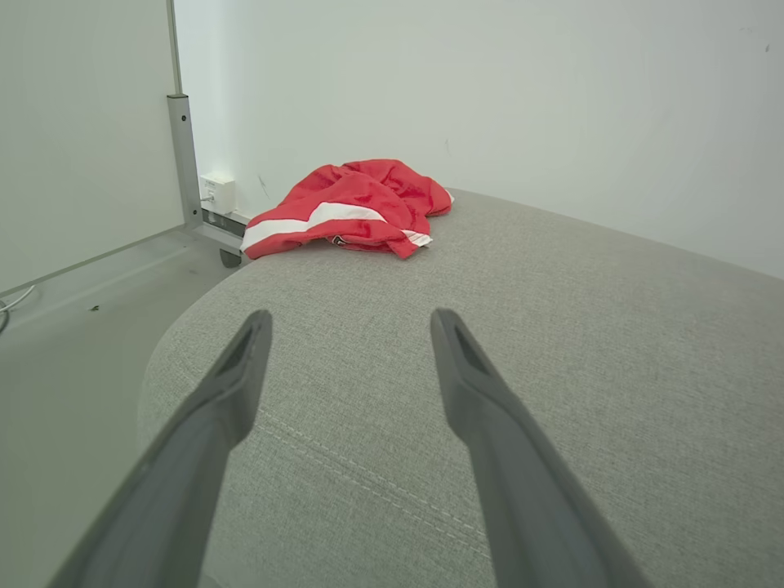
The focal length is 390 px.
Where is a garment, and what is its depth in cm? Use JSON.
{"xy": [363, 202], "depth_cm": 41.2}
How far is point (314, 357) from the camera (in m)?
0.274
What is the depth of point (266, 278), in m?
0.349
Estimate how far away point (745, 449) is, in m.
0.216
